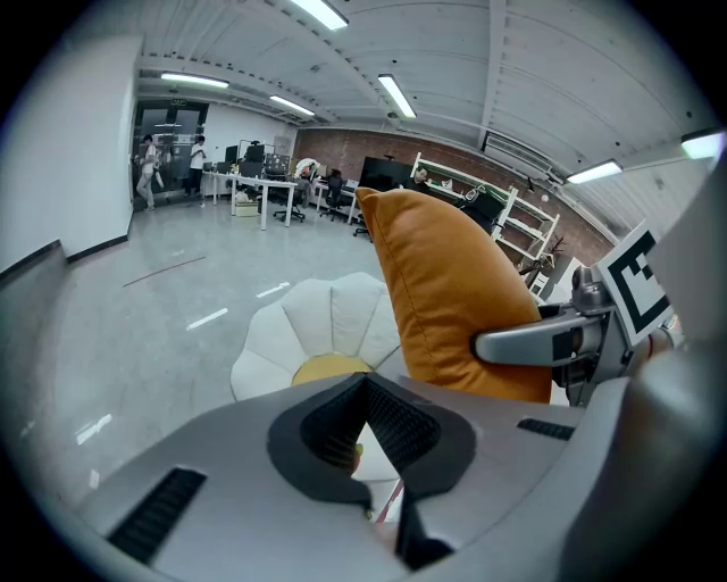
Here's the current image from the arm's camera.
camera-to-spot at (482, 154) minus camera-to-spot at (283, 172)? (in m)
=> 0.5 meters
